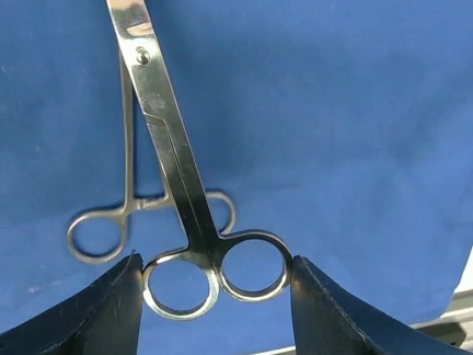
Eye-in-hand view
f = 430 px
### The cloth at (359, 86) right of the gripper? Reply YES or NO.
YES.

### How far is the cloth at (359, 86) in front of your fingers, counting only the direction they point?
5.6 cm.

